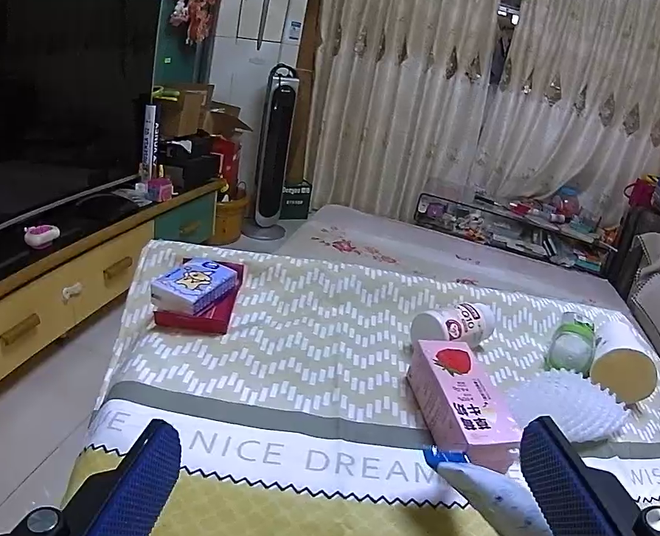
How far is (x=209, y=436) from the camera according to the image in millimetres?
287

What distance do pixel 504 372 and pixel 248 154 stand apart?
226.6 centimetres

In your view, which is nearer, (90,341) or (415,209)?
(90,341)

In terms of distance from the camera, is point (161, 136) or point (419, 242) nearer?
point (161, 136)

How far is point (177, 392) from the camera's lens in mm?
320

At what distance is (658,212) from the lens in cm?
205.3

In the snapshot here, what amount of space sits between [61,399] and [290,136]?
1.973 metres

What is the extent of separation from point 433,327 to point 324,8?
282.6cm

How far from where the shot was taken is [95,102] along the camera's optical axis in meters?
1.517

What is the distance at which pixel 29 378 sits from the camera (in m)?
1.183

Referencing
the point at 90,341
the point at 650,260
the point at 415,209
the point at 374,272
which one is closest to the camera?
the point at 374,272

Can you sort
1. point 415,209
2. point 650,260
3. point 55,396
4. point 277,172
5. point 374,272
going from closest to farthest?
point 374,272, point 55,396, point 650,260, point 277,172, point 415,209

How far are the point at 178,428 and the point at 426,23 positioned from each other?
2.871m

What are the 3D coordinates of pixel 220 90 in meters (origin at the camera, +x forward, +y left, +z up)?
(2.340, 0.611, 0.994)

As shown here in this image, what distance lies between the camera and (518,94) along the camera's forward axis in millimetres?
2548

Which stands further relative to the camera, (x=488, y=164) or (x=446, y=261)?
(x=488, y=164)

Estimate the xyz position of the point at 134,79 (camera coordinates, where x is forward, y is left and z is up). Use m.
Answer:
(1.683, 0.827, 0.809)

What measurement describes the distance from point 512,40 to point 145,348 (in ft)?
9.352

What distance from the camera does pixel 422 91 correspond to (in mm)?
2711

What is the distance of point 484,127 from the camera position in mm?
2711

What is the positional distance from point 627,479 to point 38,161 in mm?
1742

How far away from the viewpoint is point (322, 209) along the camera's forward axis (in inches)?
105.29

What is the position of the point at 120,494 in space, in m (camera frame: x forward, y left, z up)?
(0.076, 0.043, -0.044)
